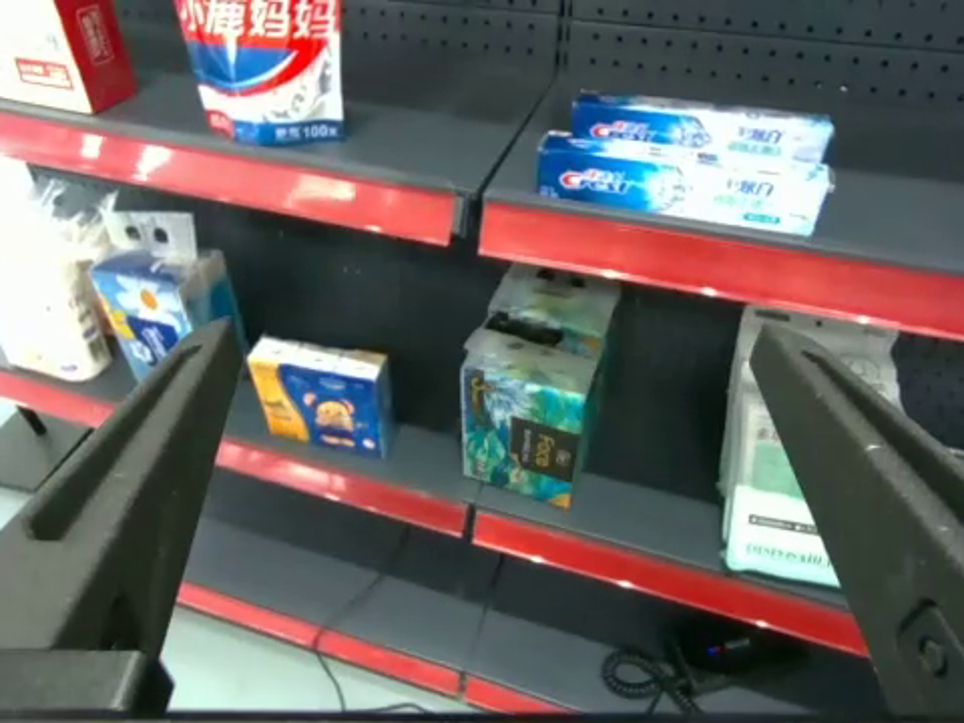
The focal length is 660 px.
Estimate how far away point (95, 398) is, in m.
0.864
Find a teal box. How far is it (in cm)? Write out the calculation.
Position in the image: (163, 294)
Edge pixels: (110, 321), (231, 290)
Span in the image = √((231 − 110)² + (321 − 290)²) = 125 px
True span ≈ 15.1 cm
Depth = focal length × true span / span in the image = 660 × 15.1 / 125 = 79.7 cm
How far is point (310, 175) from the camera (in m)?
0.528
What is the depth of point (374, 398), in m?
0.732
